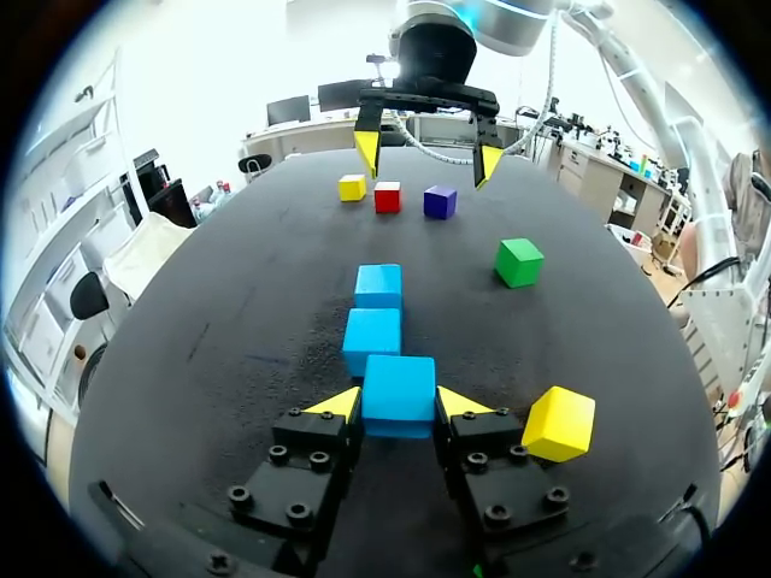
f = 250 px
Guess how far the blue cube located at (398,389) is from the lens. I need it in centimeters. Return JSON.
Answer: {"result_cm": 9.8}
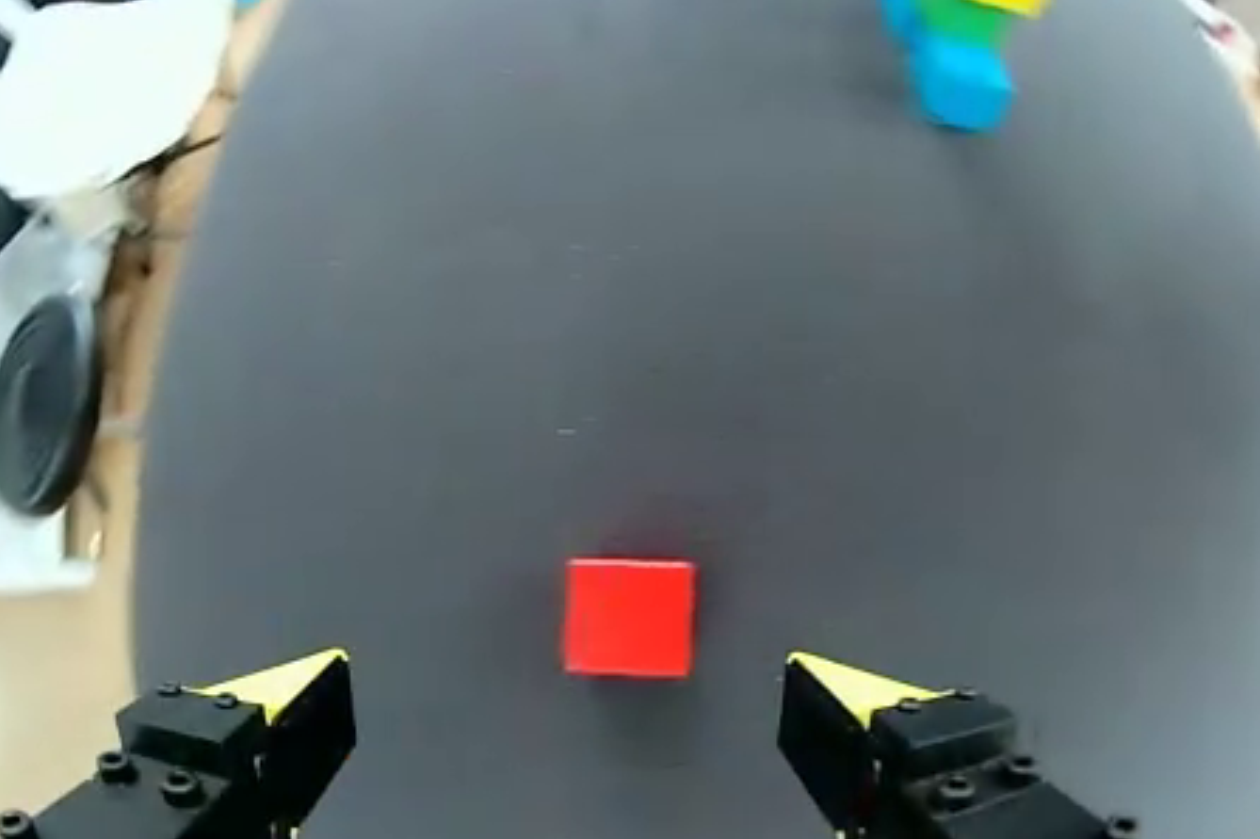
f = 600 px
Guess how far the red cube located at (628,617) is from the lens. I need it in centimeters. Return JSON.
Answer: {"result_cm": 14.9}
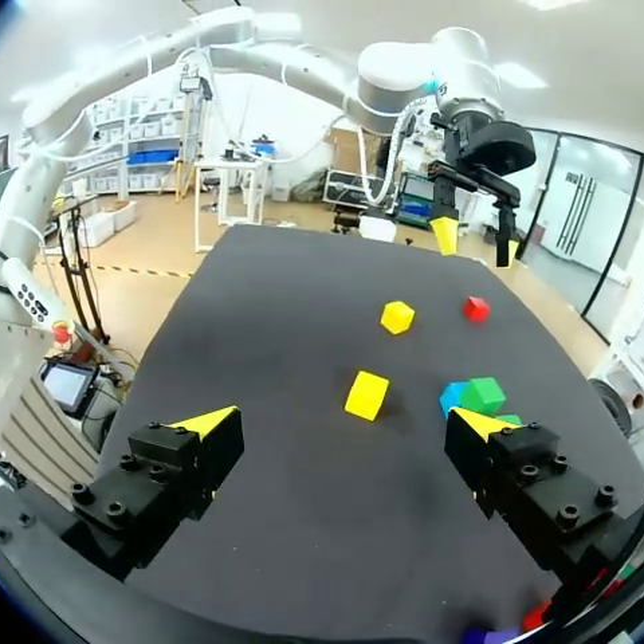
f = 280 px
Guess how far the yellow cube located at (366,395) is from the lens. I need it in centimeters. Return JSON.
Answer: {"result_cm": 24.6}
